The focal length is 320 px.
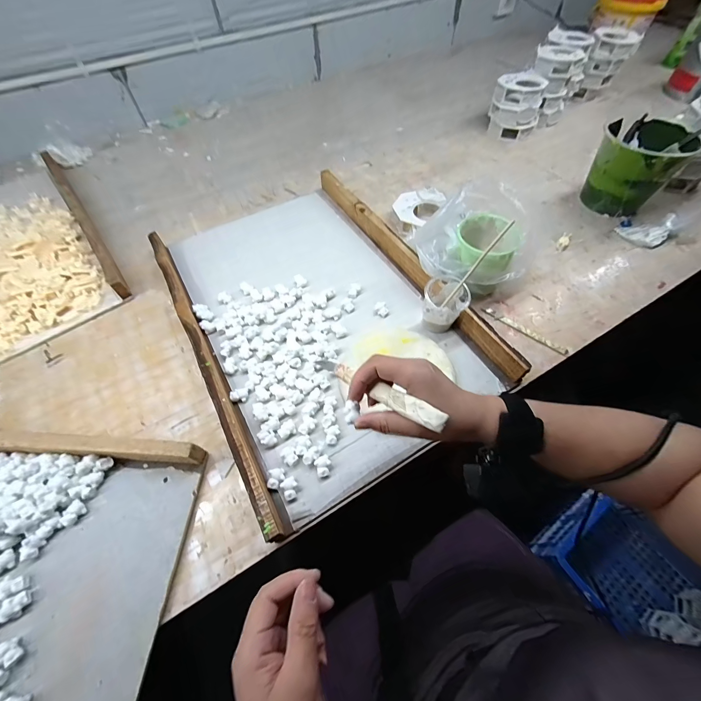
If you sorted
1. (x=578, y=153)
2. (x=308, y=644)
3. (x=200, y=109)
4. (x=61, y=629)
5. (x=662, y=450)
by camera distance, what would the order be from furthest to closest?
(x=200, y=109)
(x=578, y=153)
(x=61, y=629)
(x=662, y=450)
(x=308, y=644)

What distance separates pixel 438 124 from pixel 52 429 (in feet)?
3.617

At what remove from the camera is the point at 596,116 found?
0.957 metres

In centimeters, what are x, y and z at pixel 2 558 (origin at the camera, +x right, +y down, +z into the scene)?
(-38.6, 23.1, 35.4)

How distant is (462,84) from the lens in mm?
1074

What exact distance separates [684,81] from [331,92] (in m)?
1.038

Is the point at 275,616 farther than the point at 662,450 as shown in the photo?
No

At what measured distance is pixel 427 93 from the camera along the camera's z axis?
1071 millimetres

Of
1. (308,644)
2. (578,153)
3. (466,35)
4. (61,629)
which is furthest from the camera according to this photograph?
(466,35)

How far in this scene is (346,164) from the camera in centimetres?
81.7

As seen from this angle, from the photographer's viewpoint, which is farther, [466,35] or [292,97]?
[466,35]

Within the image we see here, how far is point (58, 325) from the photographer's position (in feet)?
1.790

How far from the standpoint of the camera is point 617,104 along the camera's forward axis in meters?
1.002

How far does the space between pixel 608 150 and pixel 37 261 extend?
110.7 cm

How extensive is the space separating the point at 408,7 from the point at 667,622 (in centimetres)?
204.0

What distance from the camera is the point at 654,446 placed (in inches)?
10.63

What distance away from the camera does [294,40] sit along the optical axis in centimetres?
99.8

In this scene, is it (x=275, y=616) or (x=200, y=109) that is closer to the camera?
(x=275, y=616)

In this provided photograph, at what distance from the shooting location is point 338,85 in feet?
3.621

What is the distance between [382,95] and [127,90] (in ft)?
2.511

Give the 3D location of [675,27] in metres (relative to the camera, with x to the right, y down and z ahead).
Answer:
(1.269, -1.264, 1.247)

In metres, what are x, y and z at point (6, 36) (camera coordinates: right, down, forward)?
(-0.802, -0.732, 0.743)

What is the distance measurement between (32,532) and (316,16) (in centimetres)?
140.5
